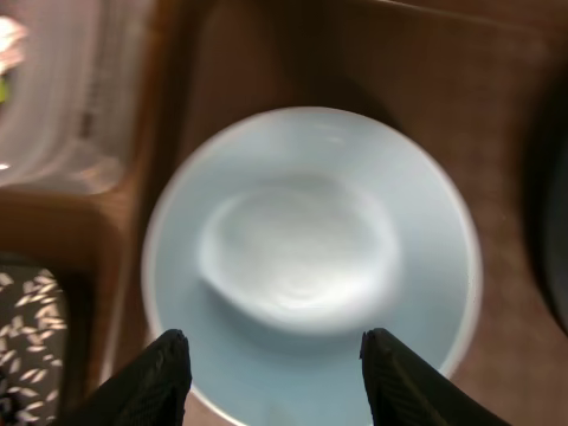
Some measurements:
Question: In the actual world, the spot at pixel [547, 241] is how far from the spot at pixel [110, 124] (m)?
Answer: about 0.194 m

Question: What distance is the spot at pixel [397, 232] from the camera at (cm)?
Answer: about 17.8 cm

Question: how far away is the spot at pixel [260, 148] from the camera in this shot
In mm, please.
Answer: about 162 mm

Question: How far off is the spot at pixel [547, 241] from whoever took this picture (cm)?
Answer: about 17.4 cm

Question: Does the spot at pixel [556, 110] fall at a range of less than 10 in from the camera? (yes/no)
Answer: yes

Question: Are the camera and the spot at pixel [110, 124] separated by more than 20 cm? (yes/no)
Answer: no

